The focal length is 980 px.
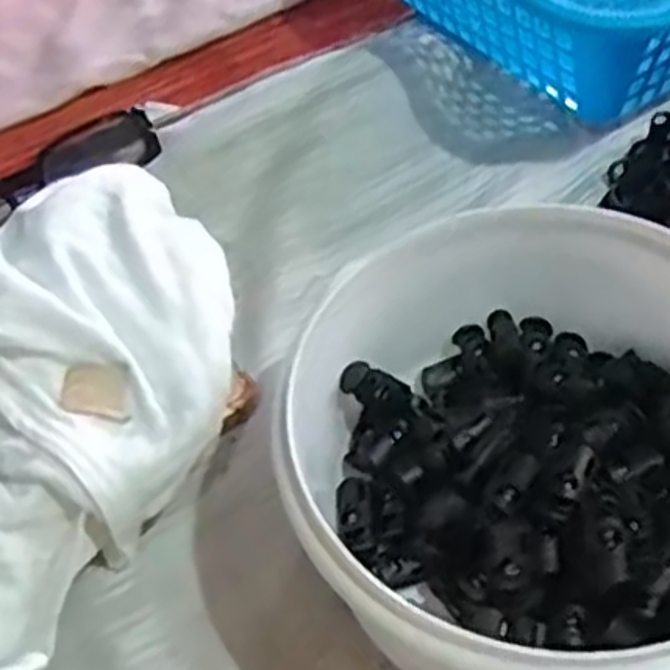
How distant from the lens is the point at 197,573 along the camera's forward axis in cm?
35.3

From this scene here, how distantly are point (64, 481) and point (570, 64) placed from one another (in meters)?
0.28

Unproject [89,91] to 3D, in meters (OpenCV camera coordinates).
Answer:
(-0.137, -0.136, 0.540)

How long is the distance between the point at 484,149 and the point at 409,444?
0.625 feet

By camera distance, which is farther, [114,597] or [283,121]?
[283,121]

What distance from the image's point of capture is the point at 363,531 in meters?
0.34

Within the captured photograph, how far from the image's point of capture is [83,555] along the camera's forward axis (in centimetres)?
34.0

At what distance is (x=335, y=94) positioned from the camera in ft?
1.60

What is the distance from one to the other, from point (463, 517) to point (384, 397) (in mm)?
52

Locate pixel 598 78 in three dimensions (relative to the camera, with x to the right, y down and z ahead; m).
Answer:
(0.121, -0.117, 0.435)

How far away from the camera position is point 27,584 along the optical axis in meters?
0.33

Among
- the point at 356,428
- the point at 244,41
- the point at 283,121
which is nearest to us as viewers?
the point at 356,428

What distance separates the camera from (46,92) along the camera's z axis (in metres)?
0.55

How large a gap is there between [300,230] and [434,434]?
5.46 inches

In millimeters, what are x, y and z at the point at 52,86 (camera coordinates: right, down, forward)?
(-163, -143, 558)

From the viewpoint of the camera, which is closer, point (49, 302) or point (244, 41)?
point (49, 302)

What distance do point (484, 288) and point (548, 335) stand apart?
36 millimetres

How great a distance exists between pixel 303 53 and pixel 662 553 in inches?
13.62

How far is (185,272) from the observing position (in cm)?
37.4

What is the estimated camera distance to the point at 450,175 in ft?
1.53

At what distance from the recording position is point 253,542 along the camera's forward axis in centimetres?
35.5

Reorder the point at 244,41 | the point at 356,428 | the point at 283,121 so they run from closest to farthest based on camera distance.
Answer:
the point at 356,428 → the point at 283,121 → the point at 244,41

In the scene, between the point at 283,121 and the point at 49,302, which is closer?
the point at 49,302
